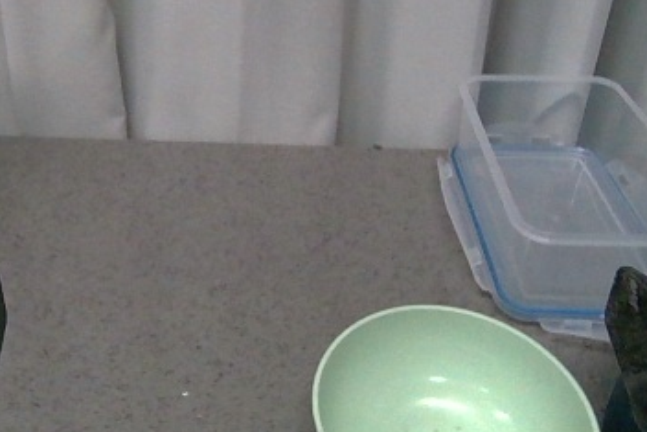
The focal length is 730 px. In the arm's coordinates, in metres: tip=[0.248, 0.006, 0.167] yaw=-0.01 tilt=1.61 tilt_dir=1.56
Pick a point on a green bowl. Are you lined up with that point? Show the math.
Green bowl: at (458, 423)
Going straight down, the gripper lands: below the picture
Offset right in the picture ≈ 0.110 m
Offset up in the picture ≈ 0.203 m
Picture right, in the arm's axes = (cos(yaw), sin(yaw)) = (cos(-0.01), sin(-0.01)) = (1.000, -0.010)
Picture up, in the arm's axes = (-sin(yaw), cos(yaw)) = (0.010, 1.000)
Move = offset right × picture right + offset up × picture up = 0.110 × (1.000, -0.010) + 0.203 × (0.010, 1.000) = (0.112, 0.202) m
Target = tip + move = (0.248, 0.006) + (0.112, 0.202) = (0.360, 0.208) m
Distance to move = √(0.112² + 0.202²) = 0.231 m
Lined up (within 0.02 m)? 0.231 ≥ 0.02, so no
